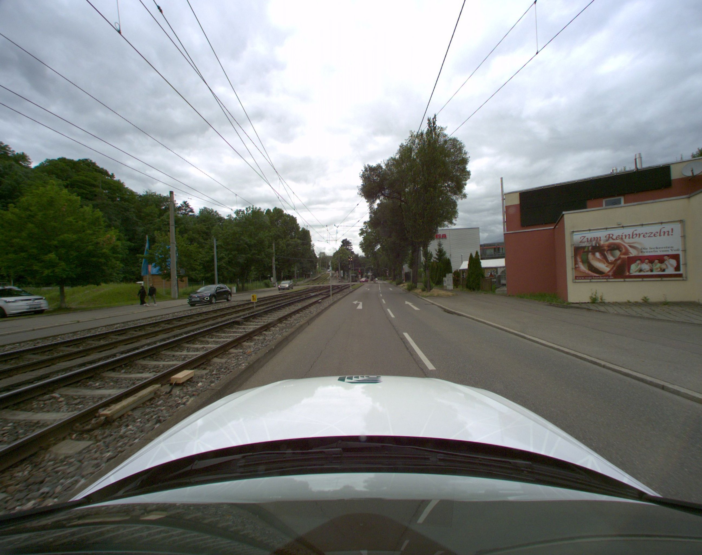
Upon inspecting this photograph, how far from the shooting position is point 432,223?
21.1 m

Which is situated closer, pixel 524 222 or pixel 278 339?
pixel 278 339

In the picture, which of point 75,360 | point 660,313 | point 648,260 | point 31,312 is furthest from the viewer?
point 31,312

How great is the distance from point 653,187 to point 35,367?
25.5m

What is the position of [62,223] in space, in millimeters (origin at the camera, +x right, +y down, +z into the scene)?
(-19740, -3506, 17690)

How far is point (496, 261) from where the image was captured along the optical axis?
101 ft

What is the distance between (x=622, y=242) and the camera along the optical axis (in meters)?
10.5

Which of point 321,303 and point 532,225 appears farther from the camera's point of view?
point 532,225

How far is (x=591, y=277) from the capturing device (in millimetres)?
11015

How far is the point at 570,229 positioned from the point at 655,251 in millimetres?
2758

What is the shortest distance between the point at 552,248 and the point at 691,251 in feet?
18.9

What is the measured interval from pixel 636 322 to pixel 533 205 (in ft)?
41.3

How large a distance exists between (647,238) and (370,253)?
2217 inches

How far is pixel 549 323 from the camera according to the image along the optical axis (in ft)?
26.2

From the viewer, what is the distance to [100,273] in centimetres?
1842

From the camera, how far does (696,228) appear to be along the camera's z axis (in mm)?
9167

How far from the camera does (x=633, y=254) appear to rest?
10.3m

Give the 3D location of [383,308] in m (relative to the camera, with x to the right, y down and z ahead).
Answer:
(1.45, 1.67, 13.59)

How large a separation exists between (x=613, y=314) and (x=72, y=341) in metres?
16.3

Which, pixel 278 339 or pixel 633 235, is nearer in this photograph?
pixel 278 339

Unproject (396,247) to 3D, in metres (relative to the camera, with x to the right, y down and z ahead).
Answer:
(6.91, -4.85, 45.32)

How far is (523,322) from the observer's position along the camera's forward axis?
8.33m

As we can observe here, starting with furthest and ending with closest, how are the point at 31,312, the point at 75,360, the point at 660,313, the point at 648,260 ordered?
1. the point at 31,312
2. the point at 648,260
3. the point at 660,313
4. the point at 75,360
